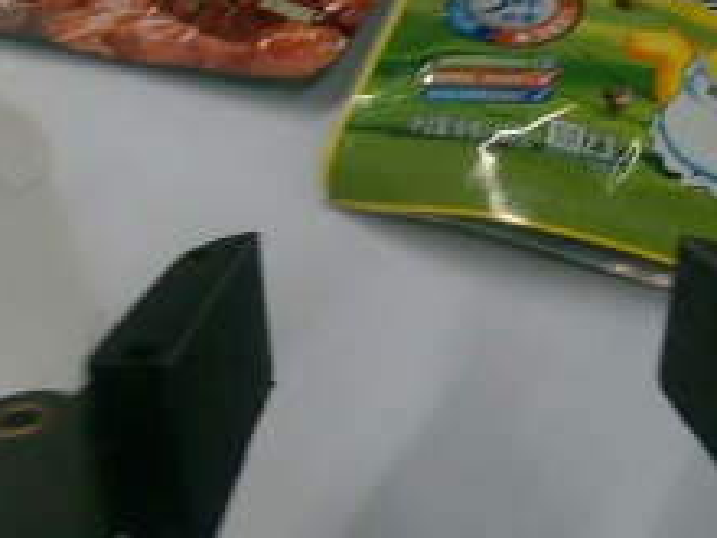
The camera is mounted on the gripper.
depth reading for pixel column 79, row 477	65 mm
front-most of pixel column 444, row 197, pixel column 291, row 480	pixel column 291, row 480
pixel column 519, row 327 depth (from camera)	170 mm
